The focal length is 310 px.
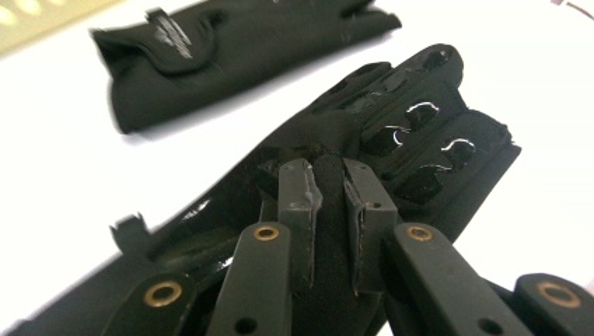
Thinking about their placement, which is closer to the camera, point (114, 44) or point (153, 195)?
point (153, 195)

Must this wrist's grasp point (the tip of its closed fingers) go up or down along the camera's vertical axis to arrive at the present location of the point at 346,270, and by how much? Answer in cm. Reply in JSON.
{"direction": "down", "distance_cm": 2.1}

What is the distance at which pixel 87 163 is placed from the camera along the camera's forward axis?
6.04 inches

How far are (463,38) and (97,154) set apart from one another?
235mm

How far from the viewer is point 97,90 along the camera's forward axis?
177 mm

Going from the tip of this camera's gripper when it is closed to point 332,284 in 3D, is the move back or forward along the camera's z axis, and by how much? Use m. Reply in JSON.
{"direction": "back", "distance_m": 0.034}

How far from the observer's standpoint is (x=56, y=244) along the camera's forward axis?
0.134m

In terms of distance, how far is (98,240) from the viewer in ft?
0.441

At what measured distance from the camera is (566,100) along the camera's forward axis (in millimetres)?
177

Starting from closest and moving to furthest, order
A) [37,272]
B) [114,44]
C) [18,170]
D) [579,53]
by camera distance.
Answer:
[37,272]
[18,170]
[114,44]
[579,53]

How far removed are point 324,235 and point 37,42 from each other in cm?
23.2

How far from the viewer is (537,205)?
0.472 ft

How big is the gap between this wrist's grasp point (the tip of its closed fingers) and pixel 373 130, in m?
0.039

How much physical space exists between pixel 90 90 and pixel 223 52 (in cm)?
8.3

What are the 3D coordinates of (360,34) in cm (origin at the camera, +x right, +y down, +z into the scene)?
(4.0, -8.2, 18.7)

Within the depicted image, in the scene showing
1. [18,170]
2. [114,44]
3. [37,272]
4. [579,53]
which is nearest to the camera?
[37,272]

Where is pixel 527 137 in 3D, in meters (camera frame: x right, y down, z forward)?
(0.125, -0.016, 0.163)

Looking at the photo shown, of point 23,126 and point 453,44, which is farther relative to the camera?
point 453,44

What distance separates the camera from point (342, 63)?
7.49 inches

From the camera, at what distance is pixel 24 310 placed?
0.396 feet

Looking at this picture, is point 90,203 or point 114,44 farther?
point 114,44

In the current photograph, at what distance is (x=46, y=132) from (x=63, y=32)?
0.275ft

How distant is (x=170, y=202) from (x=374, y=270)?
105 millimetres

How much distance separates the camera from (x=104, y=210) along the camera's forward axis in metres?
0.141

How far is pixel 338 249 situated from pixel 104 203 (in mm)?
119

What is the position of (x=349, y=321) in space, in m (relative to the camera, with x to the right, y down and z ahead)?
(0.013, 0.039, 0.076)

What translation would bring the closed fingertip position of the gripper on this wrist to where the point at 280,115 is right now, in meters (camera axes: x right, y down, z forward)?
(-0.017, -0.035, 0.057)
